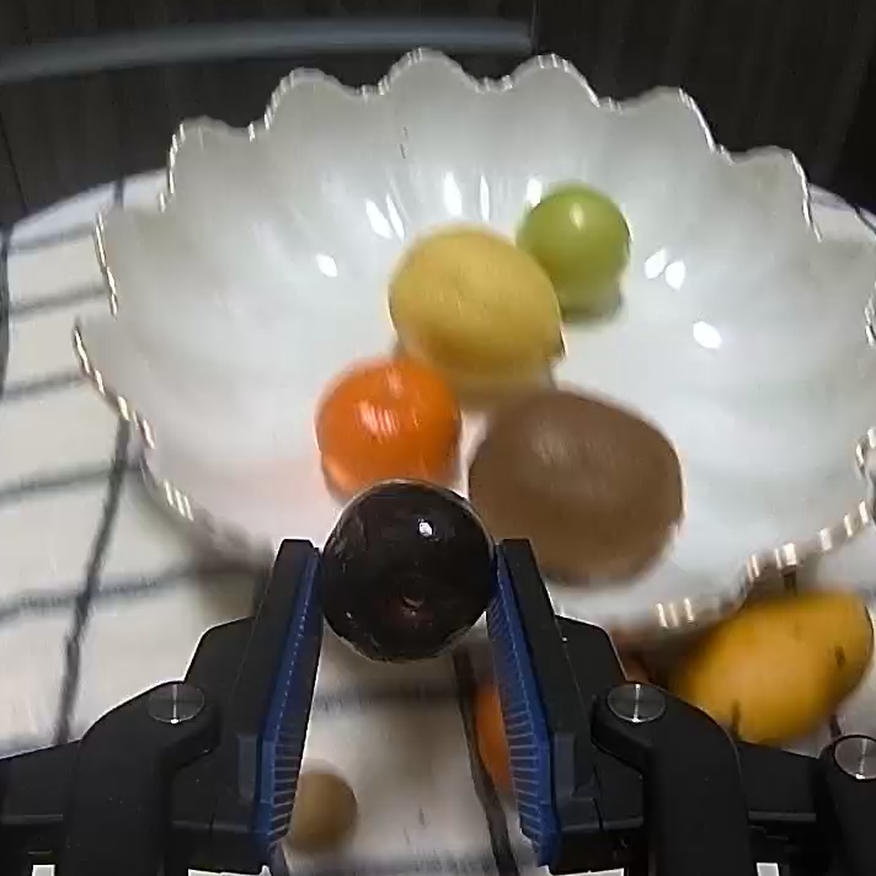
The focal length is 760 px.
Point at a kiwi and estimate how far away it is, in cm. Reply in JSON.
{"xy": [572, 475], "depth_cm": 20.2}
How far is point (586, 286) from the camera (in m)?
0.296
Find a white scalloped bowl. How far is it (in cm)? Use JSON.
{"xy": [251, 286], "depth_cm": 30.6}
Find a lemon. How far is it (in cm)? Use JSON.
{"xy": [476, 308], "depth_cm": 24.9}
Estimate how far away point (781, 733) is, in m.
0.170
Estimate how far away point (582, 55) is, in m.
0.755
